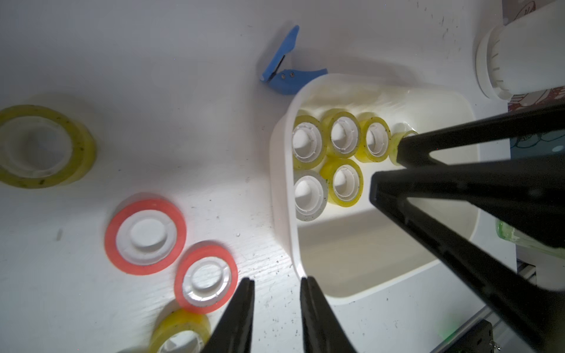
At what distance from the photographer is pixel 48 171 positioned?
0.406 ft

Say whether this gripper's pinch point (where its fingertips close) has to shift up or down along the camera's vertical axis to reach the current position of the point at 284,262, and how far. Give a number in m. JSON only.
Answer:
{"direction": "down", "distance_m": 0.035}

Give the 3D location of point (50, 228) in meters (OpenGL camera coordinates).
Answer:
(-0.157, -0.035, -0.135)

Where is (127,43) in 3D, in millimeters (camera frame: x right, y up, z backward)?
(-115, 92, -150)

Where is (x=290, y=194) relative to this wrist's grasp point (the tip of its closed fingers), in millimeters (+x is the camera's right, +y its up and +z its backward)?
(7, 37, -35)

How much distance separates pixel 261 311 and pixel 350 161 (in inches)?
6.63

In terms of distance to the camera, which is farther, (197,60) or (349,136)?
(349,136)

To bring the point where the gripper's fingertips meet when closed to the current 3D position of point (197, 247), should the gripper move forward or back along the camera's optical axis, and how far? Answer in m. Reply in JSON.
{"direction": "forward", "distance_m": 0.076}

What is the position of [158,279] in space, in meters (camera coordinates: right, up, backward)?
(-0.098, -0.081, -0.160)

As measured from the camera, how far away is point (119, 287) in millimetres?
150

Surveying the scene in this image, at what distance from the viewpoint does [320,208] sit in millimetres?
195

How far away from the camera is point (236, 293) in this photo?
0.081 metres

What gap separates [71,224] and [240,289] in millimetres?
142

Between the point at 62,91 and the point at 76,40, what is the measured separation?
1.39 inches

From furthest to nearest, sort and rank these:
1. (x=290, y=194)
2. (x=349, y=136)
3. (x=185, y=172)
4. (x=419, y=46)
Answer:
1. (x=419, y=46)
2. (x=349, y=136)
3. (x=185, y=172)
4. (x=290, y=194)

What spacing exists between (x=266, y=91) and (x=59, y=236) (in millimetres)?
190

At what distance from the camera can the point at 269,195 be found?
0.196 meters

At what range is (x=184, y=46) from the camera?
6.49 inches

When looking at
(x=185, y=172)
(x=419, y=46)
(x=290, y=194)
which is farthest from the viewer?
(x=419, y=46)

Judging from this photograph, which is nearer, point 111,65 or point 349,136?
point 111,65

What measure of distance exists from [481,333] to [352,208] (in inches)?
13.96

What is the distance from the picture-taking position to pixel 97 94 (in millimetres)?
144

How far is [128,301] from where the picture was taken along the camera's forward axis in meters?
0.153

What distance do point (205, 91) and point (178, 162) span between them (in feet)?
0.204

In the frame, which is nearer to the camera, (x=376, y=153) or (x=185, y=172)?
(x=185, y=172)

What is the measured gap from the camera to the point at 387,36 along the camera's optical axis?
25.5 centimetres

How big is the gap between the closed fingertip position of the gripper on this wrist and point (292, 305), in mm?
138
